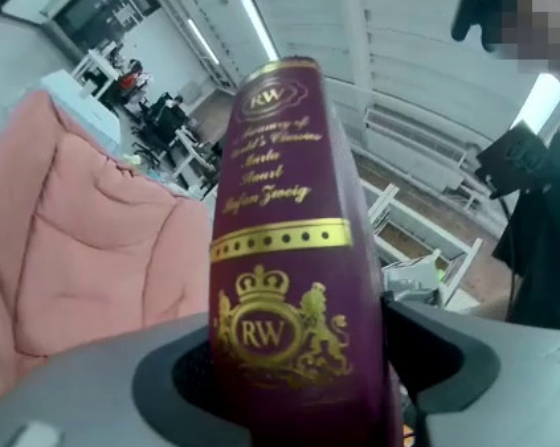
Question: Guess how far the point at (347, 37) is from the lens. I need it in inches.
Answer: 52.3

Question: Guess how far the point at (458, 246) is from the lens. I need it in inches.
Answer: 51.0

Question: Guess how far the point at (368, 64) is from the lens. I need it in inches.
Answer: 62.5

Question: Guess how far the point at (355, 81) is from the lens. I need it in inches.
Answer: 69.5

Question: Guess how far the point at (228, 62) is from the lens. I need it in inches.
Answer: 155.6

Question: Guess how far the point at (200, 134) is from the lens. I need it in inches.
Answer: 181.4

